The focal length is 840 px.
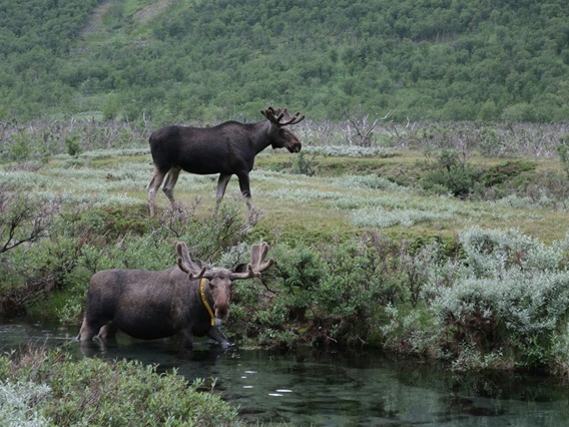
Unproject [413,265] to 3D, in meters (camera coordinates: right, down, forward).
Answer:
(2.38, 0.96, 15.67)

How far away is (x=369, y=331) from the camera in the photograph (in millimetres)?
15129

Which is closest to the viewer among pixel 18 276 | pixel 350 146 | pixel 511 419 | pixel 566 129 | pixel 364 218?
pixel 511 419

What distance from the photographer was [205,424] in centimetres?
822

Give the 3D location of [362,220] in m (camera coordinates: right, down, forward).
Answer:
(1.86, 0.16, 20.26)

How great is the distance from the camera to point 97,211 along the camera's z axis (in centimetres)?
2015

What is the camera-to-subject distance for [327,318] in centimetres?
1524

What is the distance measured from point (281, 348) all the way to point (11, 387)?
24.9 feet

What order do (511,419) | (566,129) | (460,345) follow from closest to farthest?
(511,419) → (460,345) → (566,129)

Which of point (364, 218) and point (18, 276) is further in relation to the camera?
point (364, 218)

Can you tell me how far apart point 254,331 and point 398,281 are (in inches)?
107

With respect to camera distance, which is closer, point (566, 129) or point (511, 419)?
point (511, 419)

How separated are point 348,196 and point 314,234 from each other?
20.5ft

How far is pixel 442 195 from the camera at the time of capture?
28.8m

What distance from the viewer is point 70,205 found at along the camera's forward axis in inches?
862

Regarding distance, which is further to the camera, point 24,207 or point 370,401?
point 24,207

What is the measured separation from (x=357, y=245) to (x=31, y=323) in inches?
251

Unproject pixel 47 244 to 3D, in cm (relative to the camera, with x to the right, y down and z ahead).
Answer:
(-498, 64, 1769)

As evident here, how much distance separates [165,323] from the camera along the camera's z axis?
14015mm

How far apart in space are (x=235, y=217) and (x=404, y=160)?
24.3 m

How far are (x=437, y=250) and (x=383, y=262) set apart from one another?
1.66 metres

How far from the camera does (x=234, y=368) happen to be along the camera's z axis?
12.9 m

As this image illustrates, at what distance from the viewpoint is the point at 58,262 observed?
1717 cm
